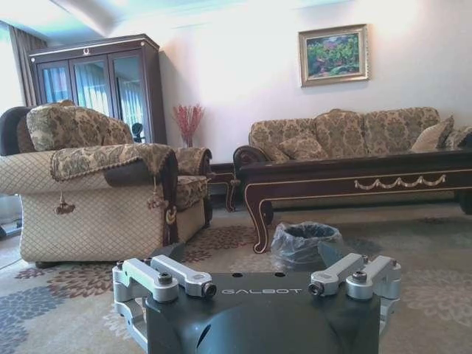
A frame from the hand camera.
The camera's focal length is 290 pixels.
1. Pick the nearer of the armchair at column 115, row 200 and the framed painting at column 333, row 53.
the armchair
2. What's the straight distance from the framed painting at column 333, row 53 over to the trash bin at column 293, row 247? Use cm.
314.3 cm
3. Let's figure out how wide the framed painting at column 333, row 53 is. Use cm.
78.1 cm
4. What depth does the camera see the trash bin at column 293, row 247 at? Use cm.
102.5 cm
